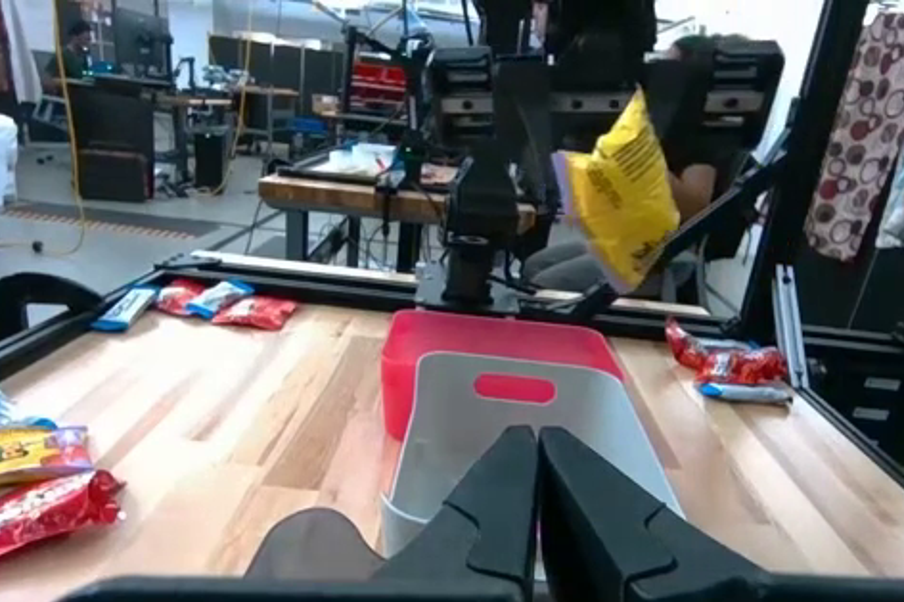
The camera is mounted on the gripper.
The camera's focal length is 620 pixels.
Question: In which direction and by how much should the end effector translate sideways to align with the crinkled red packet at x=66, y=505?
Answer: Left: 23.9 centimetres

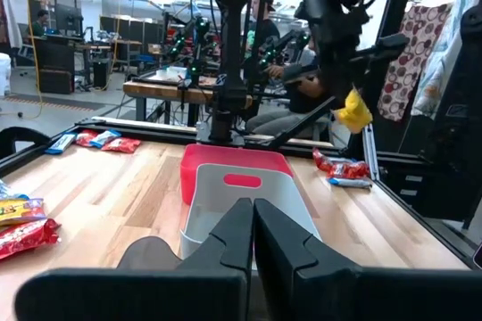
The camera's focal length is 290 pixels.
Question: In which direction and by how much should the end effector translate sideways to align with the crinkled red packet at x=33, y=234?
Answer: Left: 23.9 centimetres

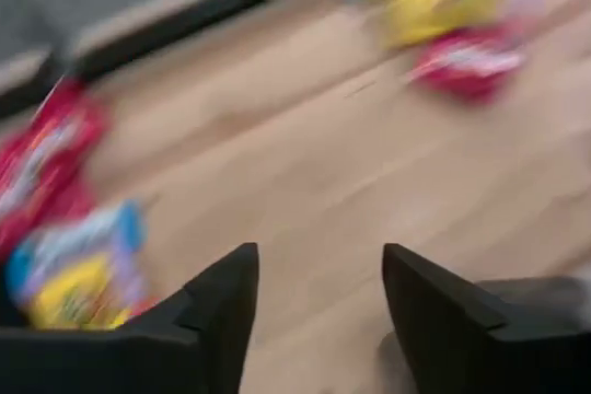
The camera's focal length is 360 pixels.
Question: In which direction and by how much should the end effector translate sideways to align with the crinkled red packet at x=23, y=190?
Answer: Left: 20.9 centimetres

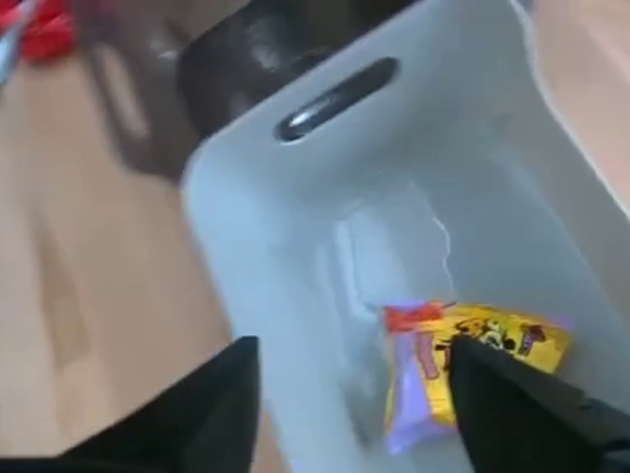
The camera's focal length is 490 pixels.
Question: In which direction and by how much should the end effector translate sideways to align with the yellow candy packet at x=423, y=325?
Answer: Right: 3.6 centimetres

